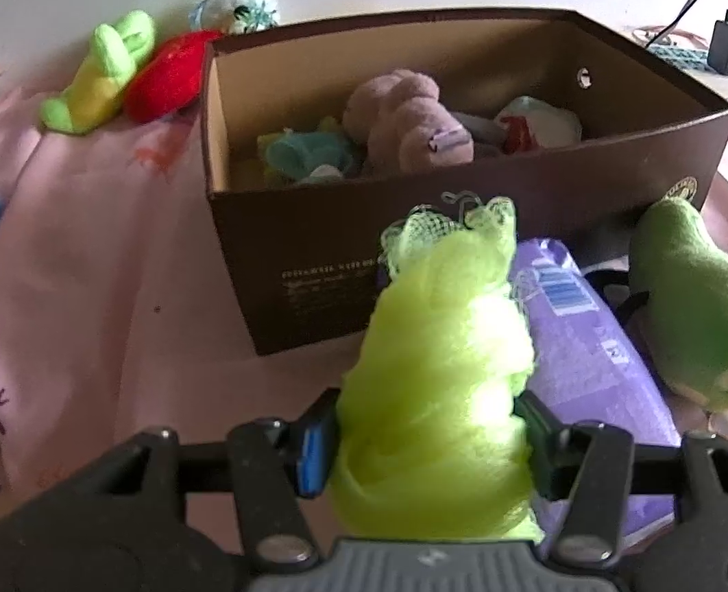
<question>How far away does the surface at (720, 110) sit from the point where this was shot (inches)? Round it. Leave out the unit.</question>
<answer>10</answer>
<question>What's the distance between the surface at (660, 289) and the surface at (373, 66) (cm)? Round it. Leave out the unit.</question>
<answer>28</answer>
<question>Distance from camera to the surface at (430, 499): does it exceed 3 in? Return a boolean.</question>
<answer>true</answer>
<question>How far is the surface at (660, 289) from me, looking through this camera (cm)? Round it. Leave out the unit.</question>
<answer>23</answer>
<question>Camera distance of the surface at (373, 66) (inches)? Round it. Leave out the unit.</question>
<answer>15</answer>
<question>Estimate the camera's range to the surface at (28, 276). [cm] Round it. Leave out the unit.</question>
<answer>35</answer>
